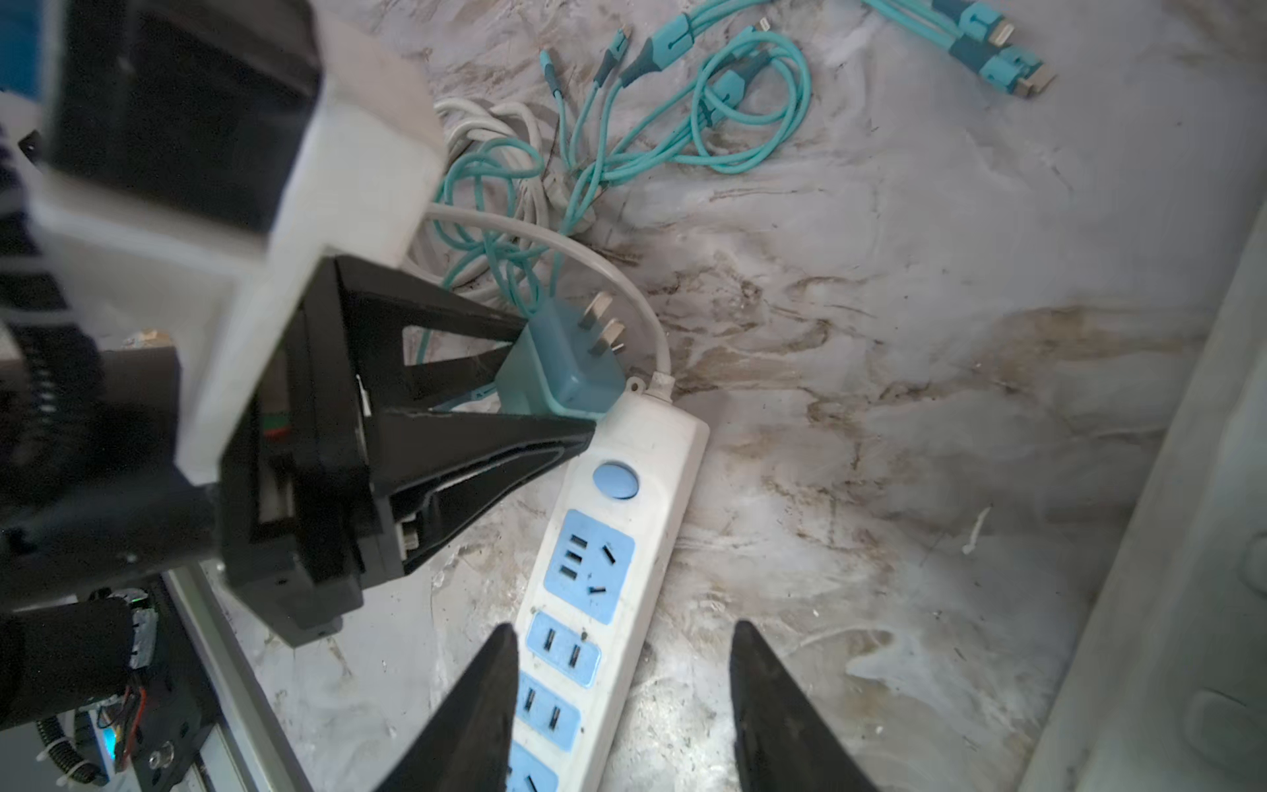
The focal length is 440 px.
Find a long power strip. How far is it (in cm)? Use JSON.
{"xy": [614, 526], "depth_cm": 18.3}
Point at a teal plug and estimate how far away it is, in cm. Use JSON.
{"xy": [561, 375], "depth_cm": 15.6}
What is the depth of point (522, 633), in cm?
18.8
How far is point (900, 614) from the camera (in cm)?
16.6
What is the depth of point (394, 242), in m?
0.081
